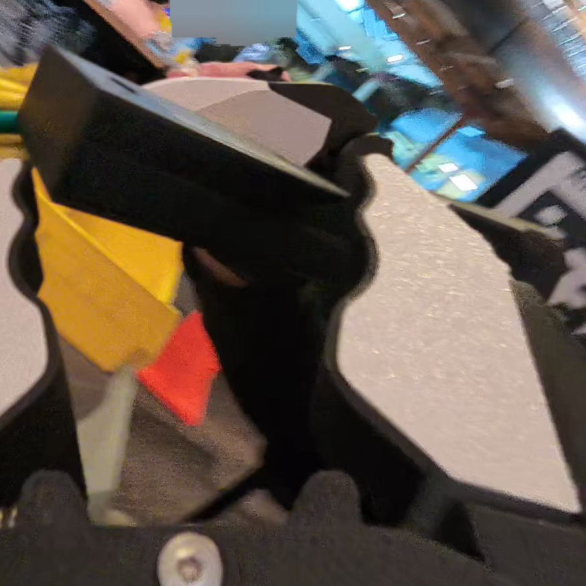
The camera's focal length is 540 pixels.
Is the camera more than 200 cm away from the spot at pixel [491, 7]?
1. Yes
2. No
1
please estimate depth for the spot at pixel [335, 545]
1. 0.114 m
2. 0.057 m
2
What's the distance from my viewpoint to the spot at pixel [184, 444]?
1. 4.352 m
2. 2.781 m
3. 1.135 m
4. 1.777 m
4
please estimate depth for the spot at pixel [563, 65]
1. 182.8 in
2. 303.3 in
1
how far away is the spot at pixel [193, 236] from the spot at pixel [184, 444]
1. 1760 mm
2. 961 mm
1
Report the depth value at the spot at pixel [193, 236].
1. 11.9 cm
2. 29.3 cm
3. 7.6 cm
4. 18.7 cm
1
